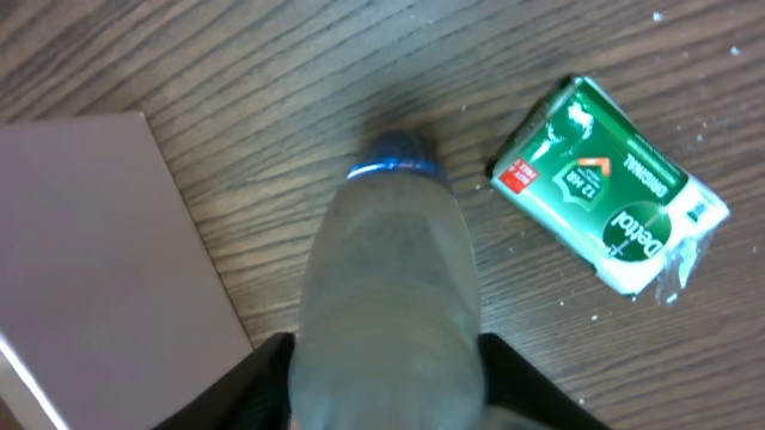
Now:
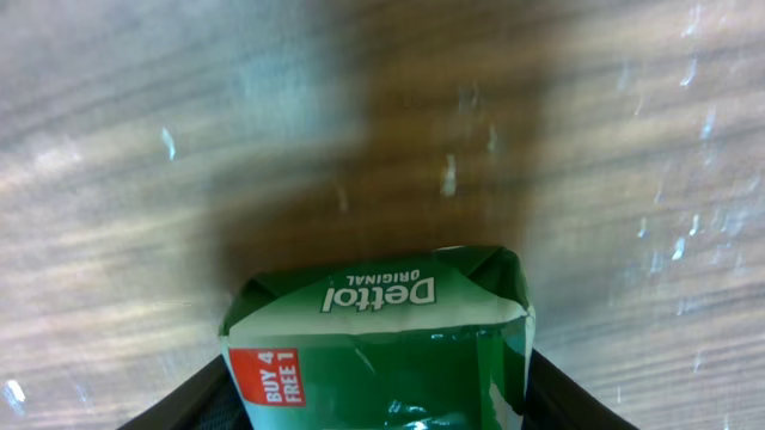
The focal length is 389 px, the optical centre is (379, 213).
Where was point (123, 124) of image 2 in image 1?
[447, 105]
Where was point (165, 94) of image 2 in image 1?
[466, 91]
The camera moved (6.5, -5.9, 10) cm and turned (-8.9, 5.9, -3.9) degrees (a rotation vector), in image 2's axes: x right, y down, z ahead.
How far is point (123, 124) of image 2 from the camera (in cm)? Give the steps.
In image 1: (447, 105)
Lens distortion: small
With the camera's turn undone = (447, 105) rotated by (8.9, -5.9, 3.9) degrees = (418, 42)
Disparity in x = 418 - 123 = 295 px
Pixels from centre = 418 - 379 = 39 px
Depth = (focal length * move right - pixels from centre * move ahead) / disparity = (389 * 6.5 - 39 * 10) / 295 = (2528.5 - 390) / 295 = 2138.5 / 295 = 7.2 cm
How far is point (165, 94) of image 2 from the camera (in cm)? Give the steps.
In image 1: (466, 91)
Lens distortion: small
With the camera's turn undone = (466, 91) rotated by (8.9, -5.9, 3.9) degrees = (439, 29)
Disparity in x = 439 - 165 = 274 px
Pixels from centre = 439 - 379 = 60 px
Depth = (focal length * move right - pixels from centre * move ahead) / disparity = (389 * 6.5 - 60 * 10) / 274 = (2528.5 - 600) / 274 = 1928.5 / 274 = 7.0 cm
